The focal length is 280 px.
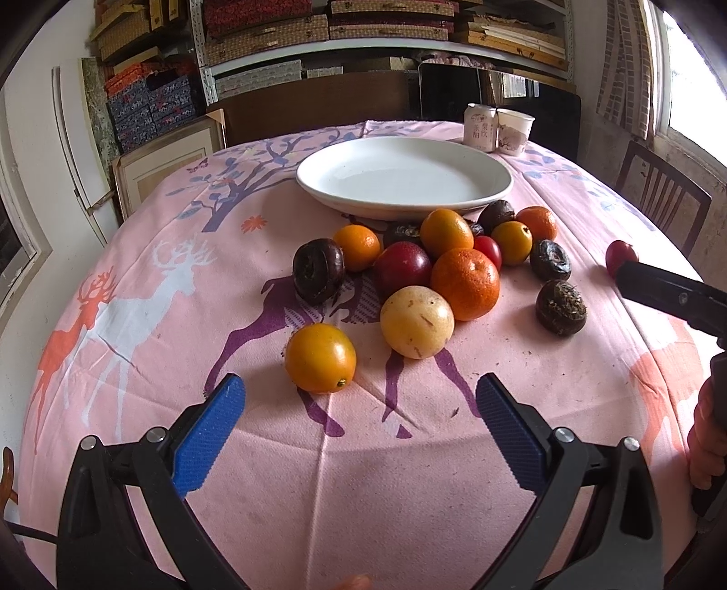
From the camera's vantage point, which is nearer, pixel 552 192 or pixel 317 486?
pixel 317 486

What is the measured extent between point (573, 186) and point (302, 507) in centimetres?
50.1

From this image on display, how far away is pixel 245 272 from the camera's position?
228mm

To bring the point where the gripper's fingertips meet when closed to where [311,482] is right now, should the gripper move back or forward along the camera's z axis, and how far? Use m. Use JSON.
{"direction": "back", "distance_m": 0.019}

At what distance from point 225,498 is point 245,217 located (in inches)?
11.17

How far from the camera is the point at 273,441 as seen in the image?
0.420 ft

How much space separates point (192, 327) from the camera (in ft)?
0.620

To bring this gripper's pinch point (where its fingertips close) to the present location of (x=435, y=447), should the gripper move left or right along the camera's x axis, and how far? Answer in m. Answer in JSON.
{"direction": "right", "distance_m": 0.037}

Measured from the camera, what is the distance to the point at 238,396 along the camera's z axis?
0.102 m

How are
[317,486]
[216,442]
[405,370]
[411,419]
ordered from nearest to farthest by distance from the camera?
[216,442]
[317,486]
[411,419]
[405,370]

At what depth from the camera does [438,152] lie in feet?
1.203

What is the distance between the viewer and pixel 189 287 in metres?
0.221

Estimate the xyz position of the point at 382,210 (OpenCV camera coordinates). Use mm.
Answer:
(19, -72, 222)

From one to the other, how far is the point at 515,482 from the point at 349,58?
1.513 metres

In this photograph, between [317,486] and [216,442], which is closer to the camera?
[216,442]

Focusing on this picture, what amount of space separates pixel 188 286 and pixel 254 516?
0.201 meters

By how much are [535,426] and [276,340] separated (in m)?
0.155

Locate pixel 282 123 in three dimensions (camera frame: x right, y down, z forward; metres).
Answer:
(-0.333, -0.754, 0.997)

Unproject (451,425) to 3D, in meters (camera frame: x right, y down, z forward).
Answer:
(0.047, 0.065, 0.128)

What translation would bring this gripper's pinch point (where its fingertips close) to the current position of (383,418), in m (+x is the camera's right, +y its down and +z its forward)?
(0.013, 0.028, 0.005)

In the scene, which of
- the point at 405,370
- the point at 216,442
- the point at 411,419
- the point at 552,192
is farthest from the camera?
the point at 552,192

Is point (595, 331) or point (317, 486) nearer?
point (317, 486)

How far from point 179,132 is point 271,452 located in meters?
1.338

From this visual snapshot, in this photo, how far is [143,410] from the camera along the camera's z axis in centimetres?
13.7

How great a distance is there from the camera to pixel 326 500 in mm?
105

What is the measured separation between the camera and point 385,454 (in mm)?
120

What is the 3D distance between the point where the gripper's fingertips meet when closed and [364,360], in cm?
3.2
